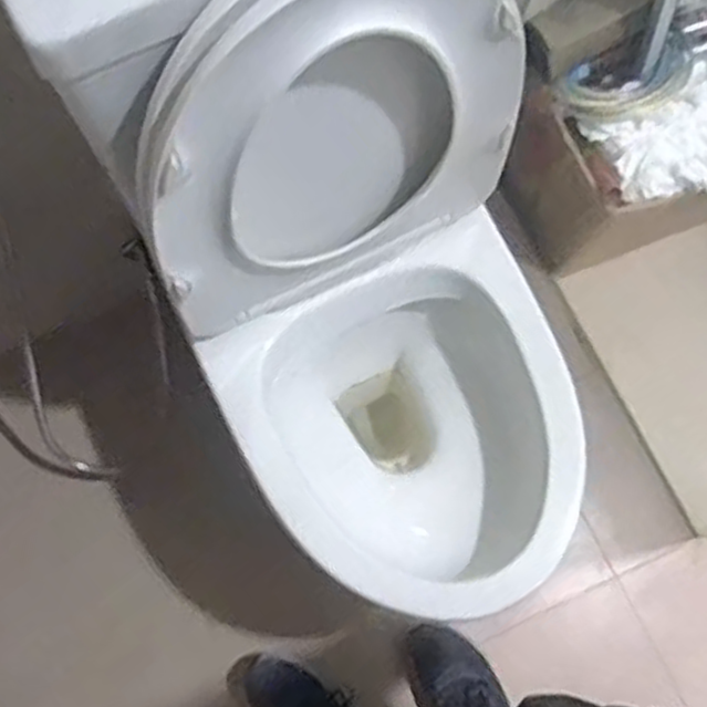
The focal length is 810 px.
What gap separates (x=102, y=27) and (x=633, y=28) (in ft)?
2.775

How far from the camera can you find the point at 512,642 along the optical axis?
1236 millimetres

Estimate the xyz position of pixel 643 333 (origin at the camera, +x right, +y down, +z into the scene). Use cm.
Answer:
(47.7, -3.0, 138.4)

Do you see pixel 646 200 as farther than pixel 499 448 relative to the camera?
Yes

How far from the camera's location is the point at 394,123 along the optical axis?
75.3 cm

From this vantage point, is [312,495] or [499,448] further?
[499,448]

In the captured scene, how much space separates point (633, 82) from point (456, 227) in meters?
0.452

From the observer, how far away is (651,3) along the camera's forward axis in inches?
44.84

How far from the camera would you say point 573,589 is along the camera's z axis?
128.4 centimetres

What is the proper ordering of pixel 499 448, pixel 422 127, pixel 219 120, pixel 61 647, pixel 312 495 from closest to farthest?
pixel 219 120
pixel 422 127
pixel 312 495
pixel 499 448
pixel 61 647

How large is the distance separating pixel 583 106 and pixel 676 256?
0.398m

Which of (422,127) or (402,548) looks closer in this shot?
(422,127)

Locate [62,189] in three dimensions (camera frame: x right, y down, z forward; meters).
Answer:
(-0.406, -0.227, 1.126)

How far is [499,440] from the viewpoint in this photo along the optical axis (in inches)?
38.95

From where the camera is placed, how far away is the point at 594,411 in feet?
4.461

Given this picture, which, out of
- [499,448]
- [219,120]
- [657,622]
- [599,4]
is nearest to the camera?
[219,120]

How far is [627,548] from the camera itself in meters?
1.311

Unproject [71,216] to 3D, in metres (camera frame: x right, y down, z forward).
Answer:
(-0.405, -0.195, 1.156)

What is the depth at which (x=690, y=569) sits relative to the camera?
4.250 feet

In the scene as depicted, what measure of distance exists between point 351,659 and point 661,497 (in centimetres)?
56.0

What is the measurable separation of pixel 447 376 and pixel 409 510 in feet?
0.673

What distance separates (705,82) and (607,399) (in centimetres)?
48.5

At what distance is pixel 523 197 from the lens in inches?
55.04
